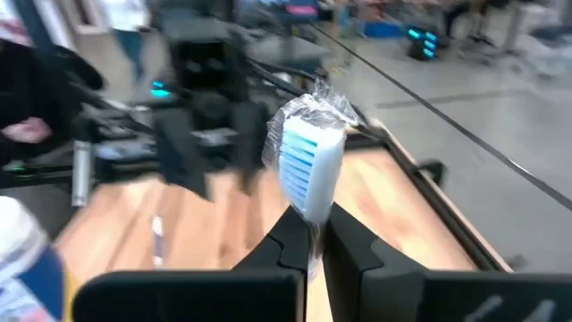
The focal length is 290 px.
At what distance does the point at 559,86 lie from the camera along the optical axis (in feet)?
10.504

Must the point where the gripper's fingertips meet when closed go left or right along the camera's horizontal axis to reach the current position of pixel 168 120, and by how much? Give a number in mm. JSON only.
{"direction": "left", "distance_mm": 94}

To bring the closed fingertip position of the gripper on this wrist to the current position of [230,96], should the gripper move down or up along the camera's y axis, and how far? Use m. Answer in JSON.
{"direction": "up", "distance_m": 0.073}

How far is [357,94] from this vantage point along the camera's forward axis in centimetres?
343.9

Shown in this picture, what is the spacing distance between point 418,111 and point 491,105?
734mm

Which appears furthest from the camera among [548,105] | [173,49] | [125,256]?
[548,105]

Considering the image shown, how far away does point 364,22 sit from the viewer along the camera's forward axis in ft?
18.320

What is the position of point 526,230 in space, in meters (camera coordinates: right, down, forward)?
(1.300, 0.369, 1.551)

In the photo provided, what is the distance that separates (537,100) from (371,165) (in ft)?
10.898

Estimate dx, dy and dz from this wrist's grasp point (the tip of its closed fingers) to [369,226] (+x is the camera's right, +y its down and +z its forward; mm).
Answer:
(140, 99, 415)

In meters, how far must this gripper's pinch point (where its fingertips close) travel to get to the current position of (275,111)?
0.153

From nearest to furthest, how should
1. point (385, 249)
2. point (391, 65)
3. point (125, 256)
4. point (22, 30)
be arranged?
point (385, 249) → point (125, 256) → point (22, 30) → point (391, 65)

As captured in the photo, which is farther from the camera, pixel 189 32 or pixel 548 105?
pixel 548 105

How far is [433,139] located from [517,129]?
2.493 ft

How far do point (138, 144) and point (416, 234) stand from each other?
45.9 centimetres

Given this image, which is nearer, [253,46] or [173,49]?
[173,49]

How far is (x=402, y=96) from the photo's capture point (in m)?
3.293

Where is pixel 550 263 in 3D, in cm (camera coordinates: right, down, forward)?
(125.8, 48.2, 136.7)

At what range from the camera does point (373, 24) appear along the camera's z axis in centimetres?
548.3

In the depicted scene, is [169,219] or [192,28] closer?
[192,28]

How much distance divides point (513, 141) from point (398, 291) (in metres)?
2.923

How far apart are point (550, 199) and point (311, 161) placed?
90.95 inches

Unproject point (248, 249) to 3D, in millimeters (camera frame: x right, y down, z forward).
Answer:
(-66, 150, 499)

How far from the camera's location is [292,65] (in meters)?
1.090

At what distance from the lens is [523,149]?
2.214m

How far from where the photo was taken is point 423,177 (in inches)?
23.95

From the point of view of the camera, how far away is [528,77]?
3516mm
